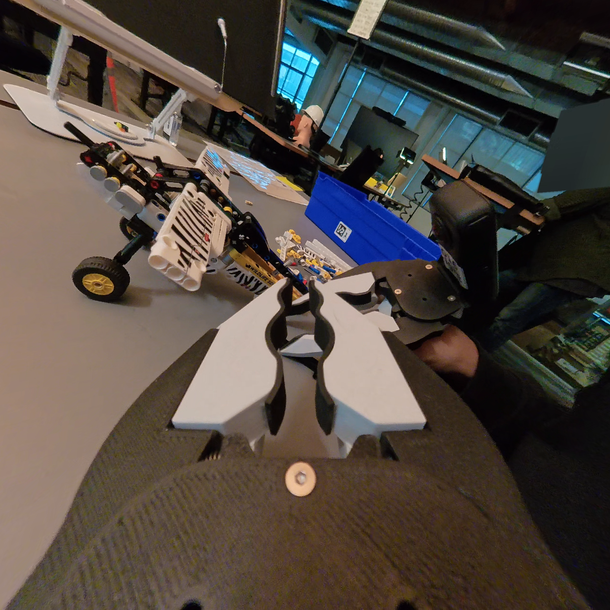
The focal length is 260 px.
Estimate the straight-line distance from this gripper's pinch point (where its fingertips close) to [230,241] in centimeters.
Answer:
9.1

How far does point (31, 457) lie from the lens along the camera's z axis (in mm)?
111

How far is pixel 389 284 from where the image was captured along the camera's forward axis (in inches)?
9.27

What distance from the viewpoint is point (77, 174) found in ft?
0.96

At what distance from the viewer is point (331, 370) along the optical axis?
0.08 metres

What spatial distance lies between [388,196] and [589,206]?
313.1 centimetres

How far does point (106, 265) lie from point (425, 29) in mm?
6012

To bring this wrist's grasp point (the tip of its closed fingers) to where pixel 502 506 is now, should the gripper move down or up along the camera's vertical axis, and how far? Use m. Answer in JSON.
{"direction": "down", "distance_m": 0.054}

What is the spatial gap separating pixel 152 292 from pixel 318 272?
0.24m

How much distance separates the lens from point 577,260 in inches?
52.81

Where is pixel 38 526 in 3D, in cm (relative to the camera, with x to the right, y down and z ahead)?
(-10.2, 8.5, 9.8)

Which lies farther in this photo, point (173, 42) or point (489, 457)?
point (173, 42)

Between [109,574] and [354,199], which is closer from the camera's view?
[109,574]

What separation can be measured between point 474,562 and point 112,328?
0.21m

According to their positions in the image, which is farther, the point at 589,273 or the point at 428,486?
the point at 589,273

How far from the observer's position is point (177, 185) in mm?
209

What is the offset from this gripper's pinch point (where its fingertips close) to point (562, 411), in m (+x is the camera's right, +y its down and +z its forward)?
(0.268, 0.126, 0.114)

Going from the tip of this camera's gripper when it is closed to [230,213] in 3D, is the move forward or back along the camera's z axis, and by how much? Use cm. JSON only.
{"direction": "forward", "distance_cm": 5.5}

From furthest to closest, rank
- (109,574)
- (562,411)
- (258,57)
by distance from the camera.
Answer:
(258,57)
(562,411)
(109,574)

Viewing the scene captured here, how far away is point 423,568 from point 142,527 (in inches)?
1.84

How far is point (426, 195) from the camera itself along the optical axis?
498.9 cm

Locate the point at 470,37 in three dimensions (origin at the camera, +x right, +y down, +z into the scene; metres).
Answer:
(2.310, -3.742, 3.582)

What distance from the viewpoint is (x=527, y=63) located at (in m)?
3.37

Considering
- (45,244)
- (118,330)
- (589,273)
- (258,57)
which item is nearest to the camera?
(118,330)

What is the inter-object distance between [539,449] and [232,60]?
0.65 metres

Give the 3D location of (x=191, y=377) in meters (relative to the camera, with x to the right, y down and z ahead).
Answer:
(-0.034, 0.022, 0.076)

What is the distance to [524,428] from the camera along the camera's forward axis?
0.26 metres
